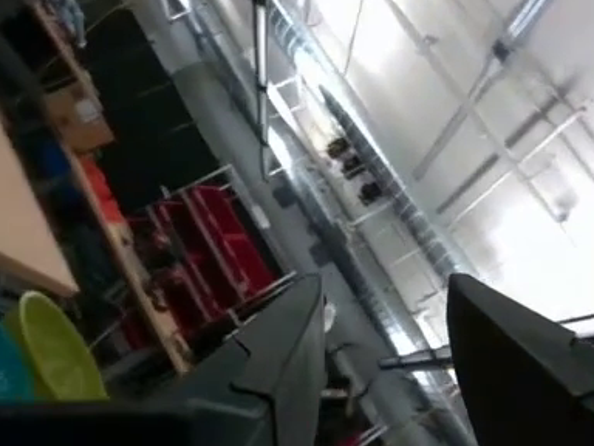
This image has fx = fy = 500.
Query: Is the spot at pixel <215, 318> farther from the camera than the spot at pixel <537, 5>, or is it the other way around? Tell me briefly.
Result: My answer is the spot at pixel <215, 318>.
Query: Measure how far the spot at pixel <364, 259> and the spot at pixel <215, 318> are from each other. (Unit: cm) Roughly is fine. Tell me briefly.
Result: About 172 centimeters apart.
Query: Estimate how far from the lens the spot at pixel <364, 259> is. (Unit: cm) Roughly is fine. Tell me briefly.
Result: About 488 centimeters.
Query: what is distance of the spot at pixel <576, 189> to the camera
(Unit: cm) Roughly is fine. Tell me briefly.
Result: The spot at pixel <576, 189> sits about 254 centimeters away.
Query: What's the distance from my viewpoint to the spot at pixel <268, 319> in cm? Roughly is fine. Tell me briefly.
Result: The depth is 8 centimeters.
